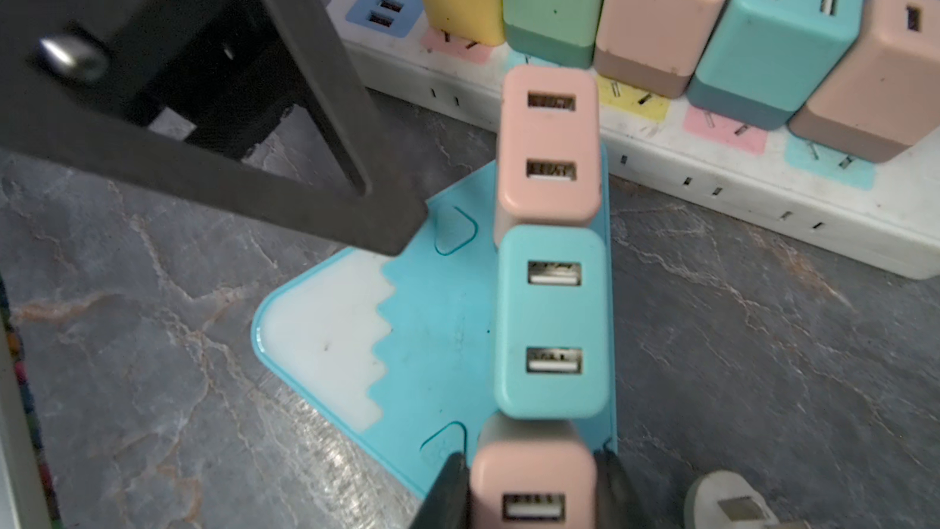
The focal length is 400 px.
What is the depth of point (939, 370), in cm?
16.4
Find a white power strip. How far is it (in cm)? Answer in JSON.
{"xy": [902, 214], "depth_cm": 15.5}
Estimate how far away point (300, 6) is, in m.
0.085
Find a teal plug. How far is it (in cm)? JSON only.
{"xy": [787, 31], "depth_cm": 13.4}
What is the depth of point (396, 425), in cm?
12.5
